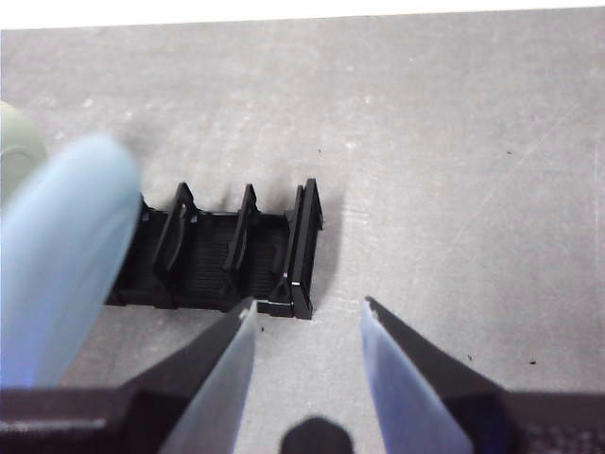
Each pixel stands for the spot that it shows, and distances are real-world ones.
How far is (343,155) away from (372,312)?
1.408ft

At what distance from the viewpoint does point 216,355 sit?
9.1 centimetres

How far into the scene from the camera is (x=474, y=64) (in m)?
0.59

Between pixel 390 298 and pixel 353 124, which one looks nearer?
pixel 390 298

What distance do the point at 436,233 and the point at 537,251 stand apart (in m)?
0.10

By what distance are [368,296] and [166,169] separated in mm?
312

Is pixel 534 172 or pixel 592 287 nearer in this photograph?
pixel 592 287

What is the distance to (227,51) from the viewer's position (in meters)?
0.68

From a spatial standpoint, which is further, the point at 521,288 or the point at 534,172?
the point at 534,172

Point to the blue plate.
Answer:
(61, 255)

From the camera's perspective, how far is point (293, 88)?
2.012 feet

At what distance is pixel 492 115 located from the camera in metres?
0.54

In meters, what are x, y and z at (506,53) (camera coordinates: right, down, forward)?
(0.272, -0.239, 0.595)

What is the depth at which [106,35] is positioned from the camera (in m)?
0.74

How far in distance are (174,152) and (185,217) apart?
0.14m

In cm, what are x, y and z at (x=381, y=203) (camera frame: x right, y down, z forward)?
(8.2, -2.5, 48.6)

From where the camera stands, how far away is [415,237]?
457 millimetres

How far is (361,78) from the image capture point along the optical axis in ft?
1.99
